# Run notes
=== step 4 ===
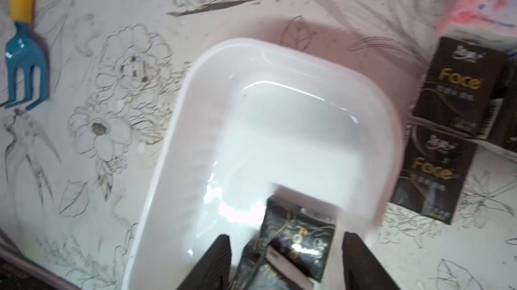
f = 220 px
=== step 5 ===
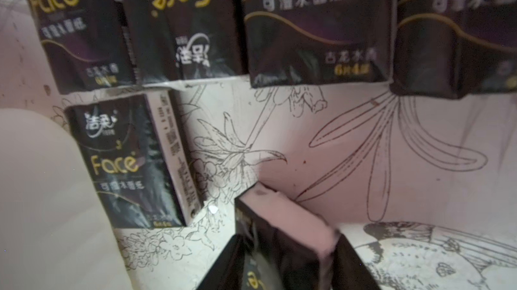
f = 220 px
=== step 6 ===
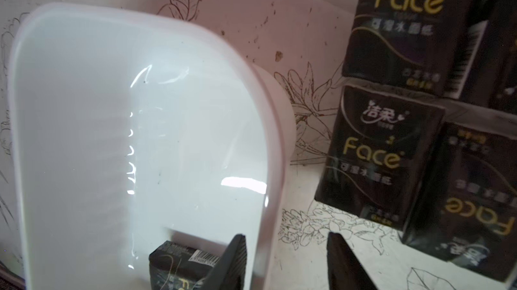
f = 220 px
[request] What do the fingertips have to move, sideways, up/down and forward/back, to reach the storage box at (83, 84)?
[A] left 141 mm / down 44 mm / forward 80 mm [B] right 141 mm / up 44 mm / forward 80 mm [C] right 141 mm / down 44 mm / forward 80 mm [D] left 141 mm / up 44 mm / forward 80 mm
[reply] [D]
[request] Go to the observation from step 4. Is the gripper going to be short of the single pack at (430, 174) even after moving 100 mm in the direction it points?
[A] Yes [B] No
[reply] [B]
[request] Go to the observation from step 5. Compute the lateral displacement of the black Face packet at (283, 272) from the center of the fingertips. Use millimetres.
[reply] Left 2 mm.
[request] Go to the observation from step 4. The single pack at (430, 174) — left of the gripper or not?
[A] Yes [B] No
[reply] [B]
